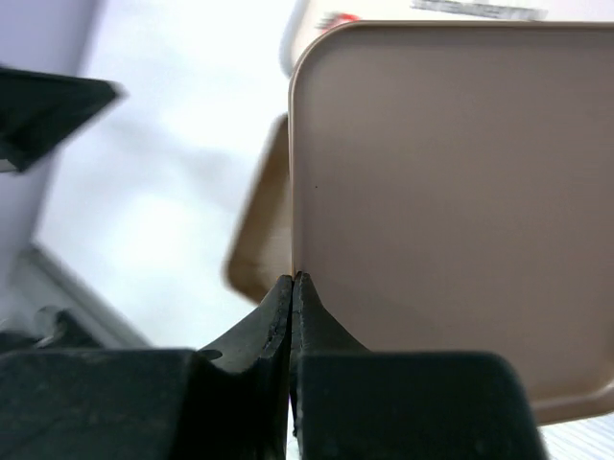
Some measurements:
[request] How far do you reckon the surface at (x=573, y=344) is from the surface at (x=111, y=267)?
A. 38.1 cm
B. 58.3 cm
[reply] B
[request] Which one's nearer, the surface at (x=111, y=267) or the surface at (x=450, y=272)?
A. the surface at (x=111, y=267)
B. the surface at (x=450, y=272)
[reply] B
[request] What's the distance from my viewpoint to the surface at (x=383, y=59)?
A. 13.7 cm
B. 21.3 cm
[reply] A
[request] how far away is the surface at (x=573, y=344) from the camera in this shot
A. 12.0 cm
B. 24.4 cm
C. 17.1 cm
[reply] C
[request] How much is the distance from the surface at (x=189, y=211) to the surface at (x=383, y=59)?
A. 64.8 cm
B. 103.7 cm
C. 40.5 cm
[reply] C
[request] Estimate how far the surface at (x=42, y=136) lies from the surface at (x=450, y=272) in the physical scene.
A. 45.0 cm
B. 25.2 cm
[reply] B
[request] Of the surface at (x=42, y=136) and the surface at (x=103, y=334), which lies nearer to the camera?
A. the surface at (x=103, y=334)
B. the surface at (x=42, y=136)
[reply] B
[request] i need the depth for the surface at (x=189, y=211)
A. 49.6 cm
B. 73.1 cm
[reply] A
